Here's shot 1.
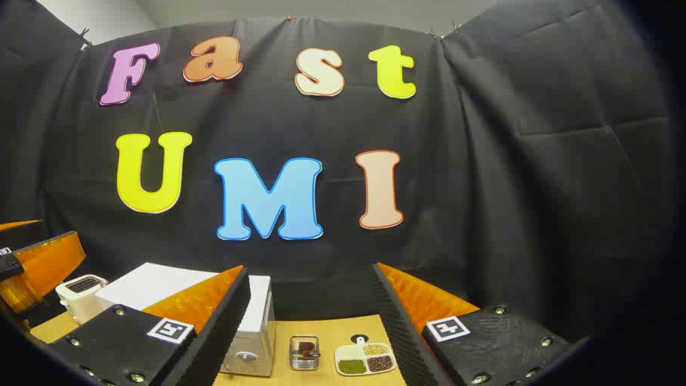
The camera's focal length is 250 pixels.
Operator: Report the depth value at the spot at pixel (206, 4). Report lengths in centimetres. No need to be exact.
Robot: Its depth is about 118 cm.
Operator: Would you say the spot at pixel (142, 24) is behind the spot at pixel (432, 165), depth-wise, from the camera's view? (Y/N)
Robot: Y.
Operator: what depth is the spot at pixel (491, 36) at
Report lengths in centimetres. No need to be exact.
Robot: About 64 cm.
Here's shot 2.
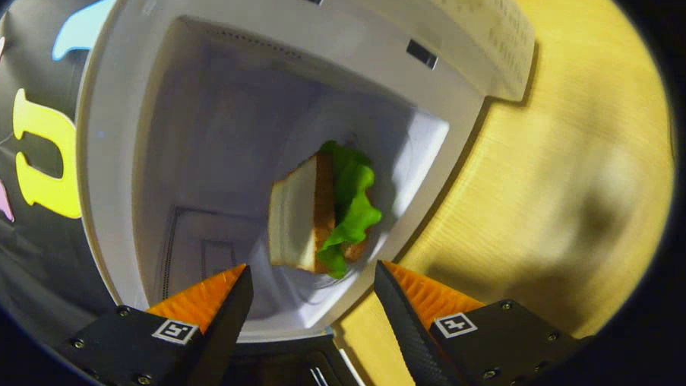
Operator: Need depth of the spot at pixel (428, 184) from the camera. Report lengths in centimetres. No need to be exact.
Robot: Roughly 18 cm from the viewpoint.
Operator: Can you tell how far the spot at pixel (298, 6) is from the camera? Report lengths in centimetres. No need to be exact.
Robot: Roughly 6 cm from the viewpoint.
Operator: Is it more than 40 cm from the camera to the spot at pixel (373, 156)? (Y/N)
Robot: N.
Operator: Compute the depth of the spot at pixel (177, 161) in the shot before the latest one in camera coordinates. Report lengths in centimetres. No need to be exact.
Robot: Approximately 63 cm.
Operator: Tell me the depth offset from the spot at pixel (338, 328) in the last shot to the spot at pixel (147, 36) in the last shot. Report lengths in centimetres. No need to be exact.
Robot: Depth difference is -25 cm.
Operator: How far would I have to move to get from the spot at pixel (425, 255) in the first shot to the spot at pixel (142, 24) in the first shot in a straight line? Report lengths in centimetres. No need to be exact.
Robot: Around 279 cm, point to point.
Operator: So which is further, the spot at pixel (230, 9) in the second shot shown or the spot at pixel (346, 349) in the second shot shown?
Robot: The spot at pixel (346, 349) in the second shot shown is the farther one.
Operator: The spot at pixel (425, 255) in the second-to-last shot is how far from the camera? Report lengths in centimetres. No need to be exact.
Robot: Maybe 86 cm.
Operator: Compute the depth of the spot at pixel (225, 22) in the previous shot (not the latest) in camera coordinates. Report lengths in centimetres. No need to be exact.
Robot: Somewhere near 64 cm.
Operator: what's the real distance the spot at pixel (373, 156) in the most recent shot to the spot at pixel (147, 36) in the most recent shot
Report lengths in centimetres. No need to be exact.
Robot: The distance is about 20 cm.
